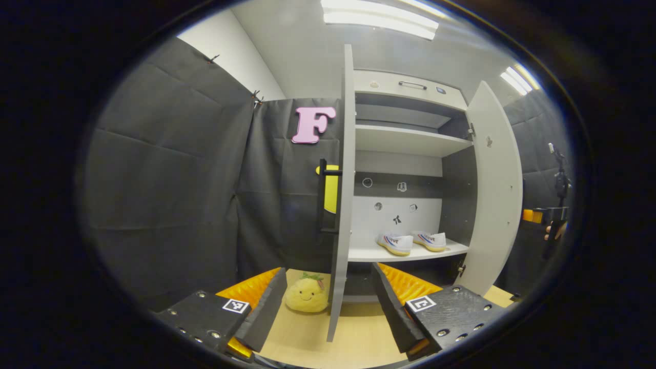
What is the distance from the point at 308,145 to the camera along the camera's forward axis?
4.034ft

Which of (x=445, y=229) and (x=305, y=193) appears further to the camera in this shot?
(x=305, y=193)

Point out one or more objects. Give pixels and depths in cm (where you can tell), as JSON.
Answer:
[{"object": "wooden table", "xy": [359, 339]}, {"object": "yellow plush toy", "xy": [306, 296], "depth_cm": 56.2}, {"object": "white shoe cabinet", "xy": [410, 86], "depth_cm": 49.5}]

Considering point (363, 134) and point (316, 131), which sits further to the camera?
point (316, 131)

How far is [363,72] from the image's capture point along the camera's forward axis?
1.704 feet

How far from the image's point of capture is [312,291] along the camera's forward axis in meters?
0.58

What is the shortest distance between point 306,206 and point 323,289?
0.65 metres

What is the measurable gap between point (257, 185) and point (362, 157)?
0.82 metres

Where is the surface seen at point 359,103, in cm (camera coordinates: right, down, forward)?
(13.4, -40.8, 61.0)

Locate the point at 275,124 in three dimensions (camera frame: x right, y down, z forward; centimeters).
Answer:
(-45.1, -62.0, 129.0)

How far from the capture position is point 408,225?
2.474 ft

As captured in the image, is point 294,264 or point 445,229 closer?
point 445,229

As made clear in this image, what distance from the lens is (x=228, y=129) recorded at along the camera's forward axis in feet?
3.33

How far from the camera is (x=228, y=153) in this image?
3.424ft

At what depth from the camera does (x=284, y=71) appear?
102.29 inches

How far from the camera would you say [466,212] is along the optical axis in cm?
50.7

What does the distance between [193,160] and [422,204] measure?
1.30 m

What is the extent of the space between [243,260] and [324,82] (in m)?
3.79
